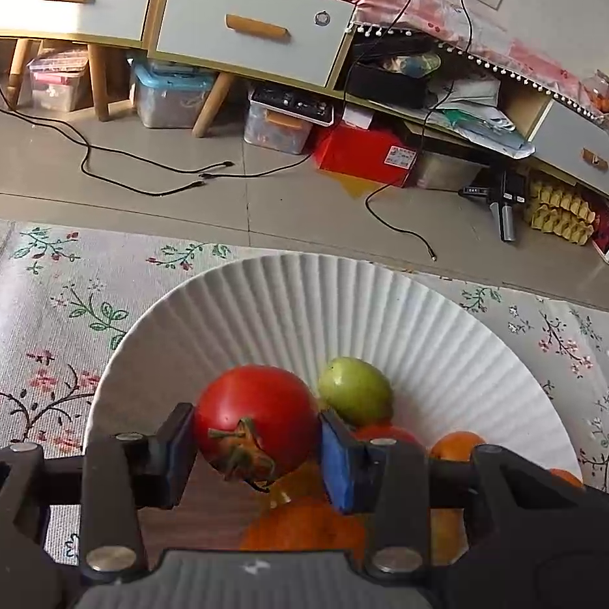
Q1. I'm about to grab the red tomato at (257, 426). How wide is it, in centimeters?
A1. About 3.6 centimeters, judging by the image.

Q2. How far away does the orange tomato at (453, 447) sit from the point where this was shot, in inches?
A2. Estimated at 7.0 inches.

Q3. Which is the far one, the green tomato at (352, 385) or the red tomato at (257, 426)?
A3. That would be the green tomato.

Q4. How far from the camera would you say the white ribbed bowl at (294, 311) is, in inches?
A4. I'd estimate 8.4 inches.

